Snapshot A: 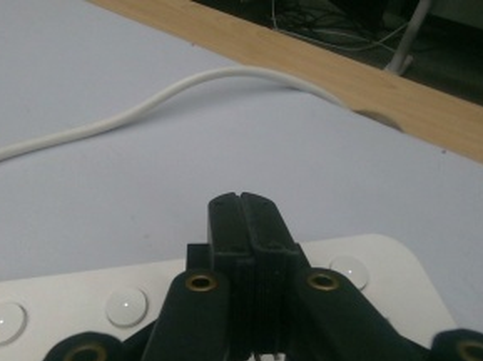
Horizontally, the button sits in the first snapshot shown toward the left.
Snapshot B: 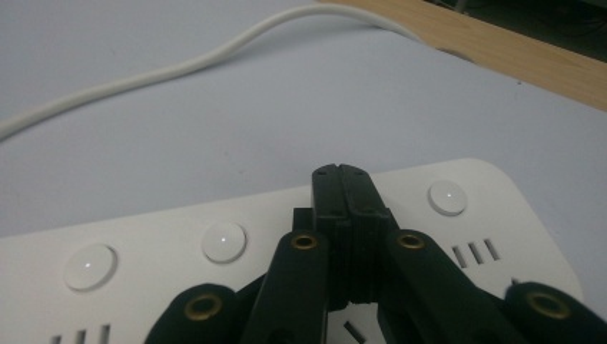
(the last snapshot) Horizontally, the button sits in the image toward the right.
